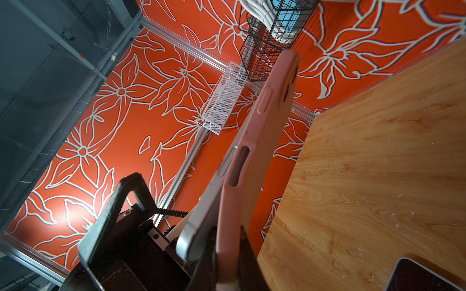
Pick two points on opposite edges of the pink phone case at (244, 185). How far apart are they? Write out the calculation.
True size: about 13.1 cm
Edge pixels: (217, 270), (288, 49)
Size in pixels = sqrt((288 - 217)^2 + (270 - 49)^2) = 232 px
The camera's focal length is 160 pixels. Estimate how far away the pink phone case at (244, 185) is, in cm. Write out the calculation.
Distance = focal length * true size / size in pixels = 160 * 13.1 / 232 = 9.0 cm
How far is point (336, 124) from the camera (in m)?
0.556
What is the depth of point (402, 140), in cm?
31.6
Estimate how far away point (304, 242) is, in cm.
43.1
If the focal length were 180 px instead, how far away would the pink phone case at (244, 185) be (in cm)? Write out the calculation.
Distance = focal length * true size / size in pixels = 180 * 13.1 / 232 = 10.2 cm
